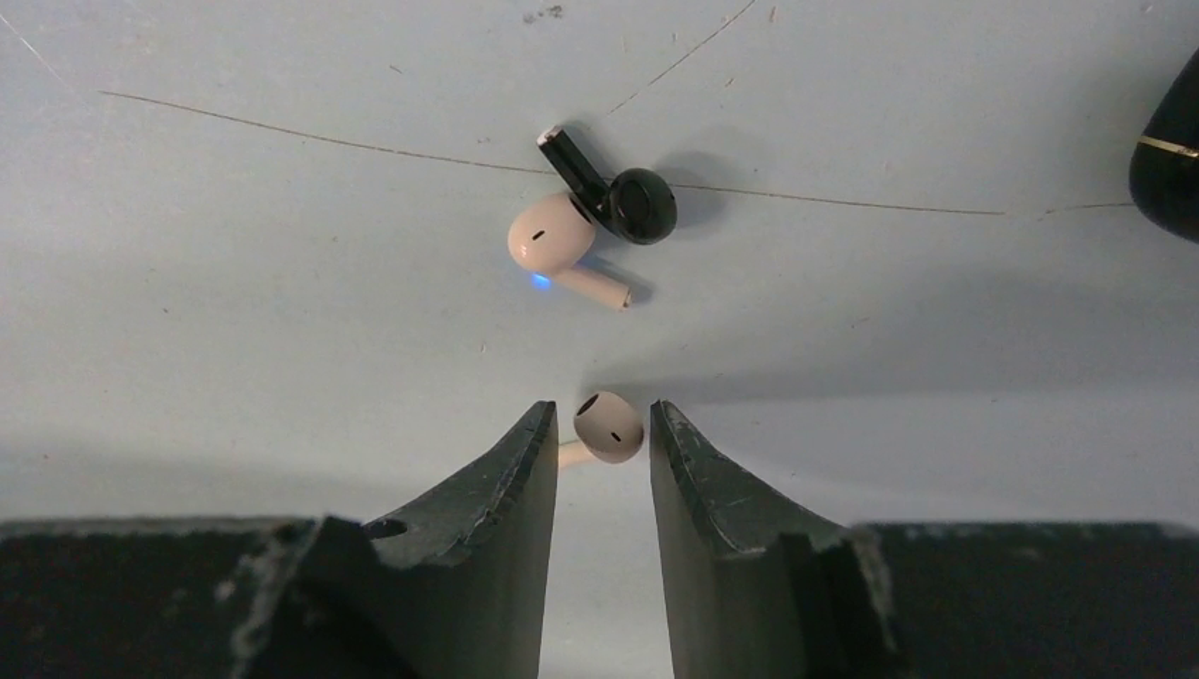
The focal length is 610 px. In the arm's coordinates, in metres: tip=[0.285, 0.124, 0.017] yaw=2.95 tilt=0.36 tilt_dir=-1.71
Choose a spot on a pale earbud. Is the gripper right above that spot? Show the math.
Pale earbud: pixel (612, 427)
Going straight down, the gripper lands at: (602, 411)
Error right in the picture: about 0.003 m
Error up in the picture: about -0.003 m
Picture right, in the arm's axes = (cos(yaw), sin(yaw)) = (cos(2.95), sin(2.95)) = (-0.982, 0.190)
Picture up, in the arm's axes = (-sin(yaw), cos(yaw)) = (-0.190, -0.982)
Move = error right * picture right + error up * picture up = 0.003 * (-0.982, 0.190) + (-0.003) * (-0.190, -0.982) = (-0.002, 0.004) m
Goal = tip + move = (0.285, 0.124) + (-0.002, 0.004) = (0.283, 0.128) m
Length of the move = sqrt((-0.002)^2 + 0.004^2) = 0.004 m
Lined up (within 0.02 m)? 0.004 < 0.02, so yes
